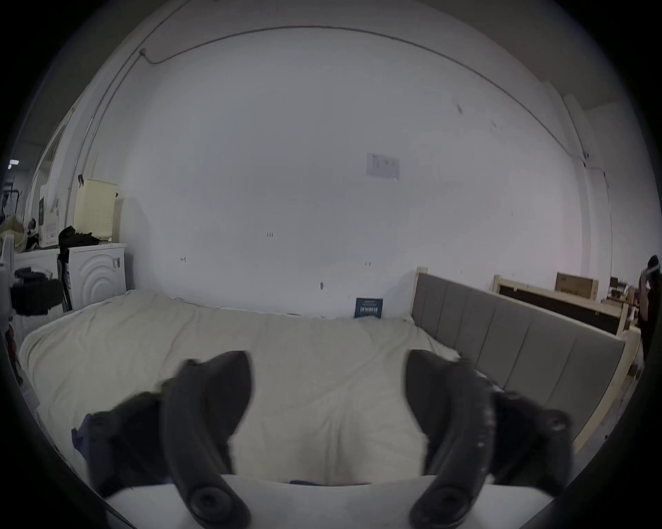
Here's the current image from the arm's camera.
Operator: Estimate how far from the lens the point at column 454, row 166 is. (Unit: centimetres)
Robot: 117.0 centimetres
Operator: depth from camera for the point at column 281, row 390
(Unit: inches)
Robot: 18.7 inches
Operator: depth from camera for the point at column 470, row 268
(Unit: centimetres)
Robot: 125.8 centimetres
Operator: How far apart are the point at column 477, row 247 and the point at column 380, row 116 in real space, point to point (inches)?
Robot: 48.2 inches
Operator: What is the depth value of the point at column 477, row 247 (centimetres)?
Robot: 124.7 centimetres
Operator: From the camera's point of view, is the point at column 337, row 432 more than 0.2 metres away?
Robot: Yes
